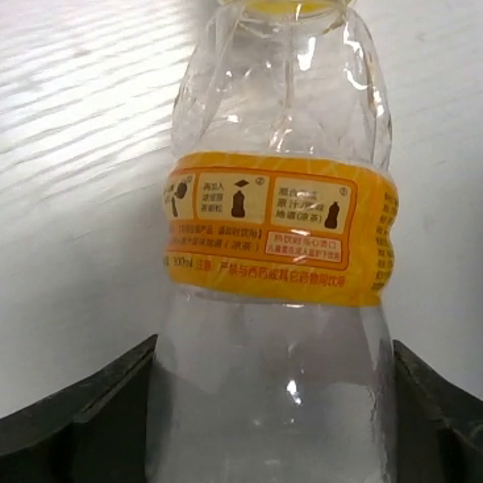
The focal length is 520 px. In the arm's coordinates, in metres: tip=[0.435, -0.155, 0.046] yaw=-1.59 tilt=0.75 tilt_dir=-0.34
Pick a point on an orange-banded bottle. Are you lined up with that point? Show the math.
Orange-banded bottle: at (271, 428)
Spot straight below the gripper: (276, 349)
Offset right in the image ≈ -0.011 m
Offset up in the image ≈ -0.005 m
Image right, in the arm's axes = (cos(yaw), sin(yaw)) = (cos(-1.59), sin(-1.59)) = (-0.019, -1.000)
Image up, in the arm's axes = (-sin(yaw), cos(yaw)) = (1.000, -0.019)
Move = offset right × image right + offset up × image up = -0.011 × (-0.019, -1.000) + (-0.005) × (1.000, -0.019) = (-0.005, 0.011) m
Target = tip + move = (0.435, -0.155) + (-0.005, 0.011) = (0.430, -0.144) m
Length of the move = √((-0.005)² + 0.011²) = 0.012 m
Lined up (within 0.02 m)? 0.012 < 0.02, so yes
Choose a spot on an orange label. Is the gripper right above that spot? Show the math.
Orange label: at (266, 227)
Spot straight below the gripper: (276, 349)
Offset right in the image ≈ -0.011 m
Offset up in the image ≈ 0.038 m
Image right, in the arm's axes = (cos(yaw), sin(yaw)) = (cos(-1.59), sin(-1.59)) = (-0.019, -1.000)
Image up, in the arm's axes = (-sin(yaw), cos(yaw)) = (1.000, -0.019)
Move = offset right × image right + offset up × image up = -0.011 × (-0.019, -1.000) + 0.038 × (1.000, -0.019) = (0.038, 0.010) m
Target = tip + move = (0.435, -0.155) + (0.038, 0.010) = (0.473, -0.145) m
Length of the move = √(0.038² + 0.010²) = 0.039 m
Lined up (within 0.02 m)? 0.039 ≥ 0.02, so no
